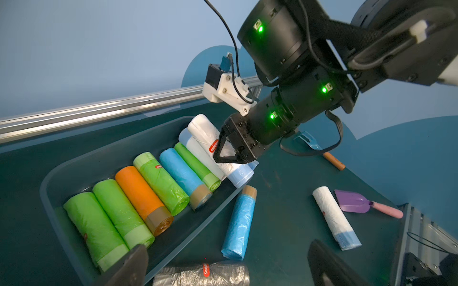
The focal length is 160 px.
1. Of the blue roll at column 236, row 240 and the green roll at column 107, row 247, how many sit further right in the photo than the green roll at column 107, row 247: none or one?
one
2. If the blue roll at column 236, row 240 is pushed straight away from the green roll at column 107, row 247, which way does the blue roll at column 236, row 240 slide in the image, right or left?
right
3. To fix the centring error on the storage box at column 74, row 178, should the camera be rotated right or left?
left
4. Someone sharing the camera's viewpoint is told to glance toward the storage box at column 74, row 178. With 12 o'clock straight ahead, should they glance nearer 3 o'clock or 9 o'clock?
9 o'clock
